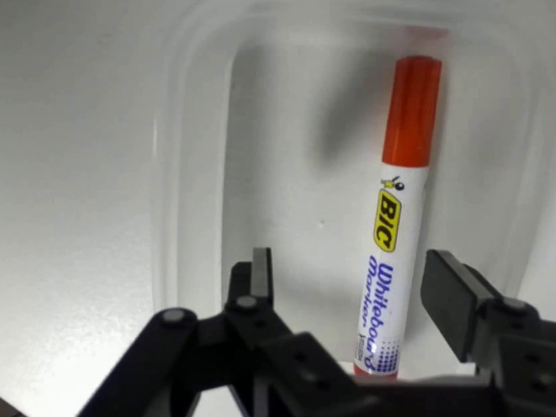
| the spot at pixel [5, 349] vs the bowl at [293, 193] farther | the spot at pixel [5, 349] |
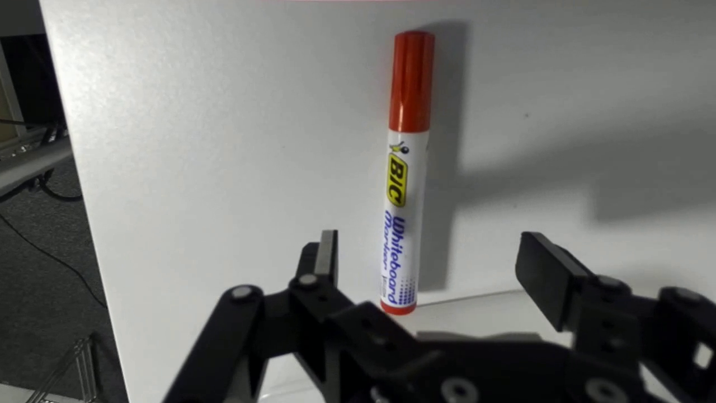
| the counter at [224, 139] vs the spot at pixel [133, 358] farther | the spot at pixel [133, 358] |
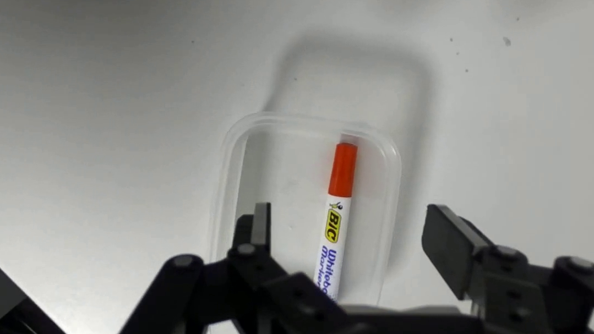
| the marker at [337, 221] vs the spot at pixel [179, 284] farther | the marker at [337, 221] |
